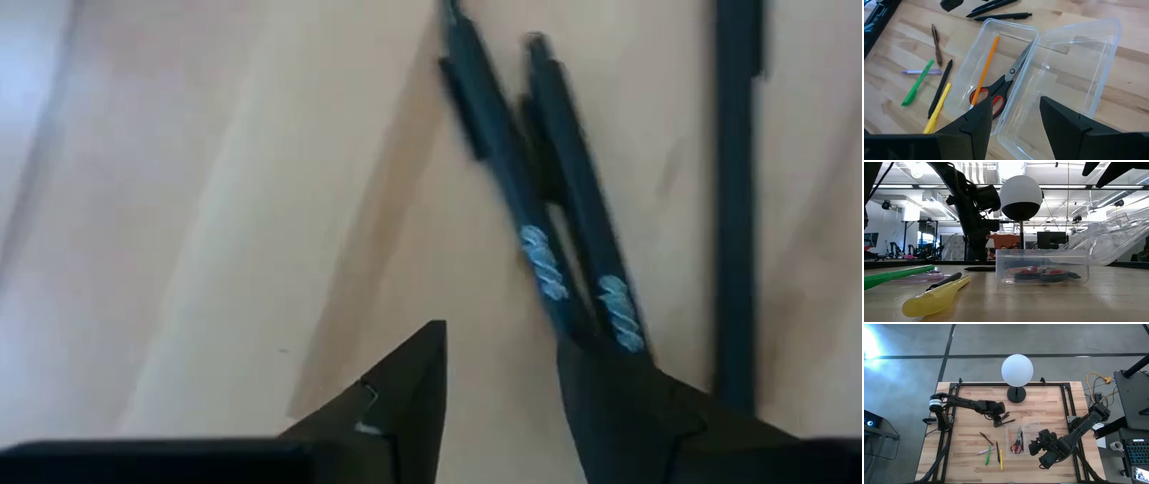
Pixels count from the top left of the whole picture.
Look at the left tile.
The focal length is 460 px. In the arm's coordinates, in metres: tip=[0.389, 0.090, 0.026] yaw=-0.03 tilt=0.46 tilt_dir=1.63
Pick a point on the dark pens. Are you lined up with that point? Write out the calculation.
Dark pens: pixel (550, 230)
Going straight down, the gripper lands at: (500, 336)
Offset right in the picture ≈ 0.012 m
Offset up in the picture ≈ 0.028 m
Picture right, in the arm's axes = (cos(yaw), sin(yaw)) = (cos(-0.03), sin(-0.03)) = (1.000, -0.030)
Picture up, in the arm's axes = (-sin(yaw), cos(yaw)) = (0.030, 1.000)
Move = offset right × picture right + offset up × picture up = 0.012 × (1.000, -0.030) + 0.028 × (0.030, 1.000) = (0.013, 0.028) m
Target = tip + move = (0.389, 0.090) + (0.013, 0.028) = (0.402, 0.118) m
Distance to move = √(0.013² + 0.028²) = 0.031 m
Lined up (within 0.02 m)? 0.031 ≥ 0.02, so no
